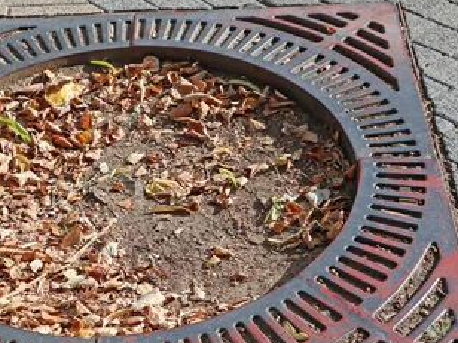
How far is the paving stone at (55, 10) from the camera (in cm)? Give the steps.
Opposite edges: (11, 12), (98, 8)
Actual size ≈ 33.7 cm
Size in the image = √((98 − 11)² + (12 − 8)²) = 87 px
Focal length ≈ 1020 px
Distance = focal length × actual size ÷ size in the image = 1020 × 33.7 ÷ 87 = 395.1 cm
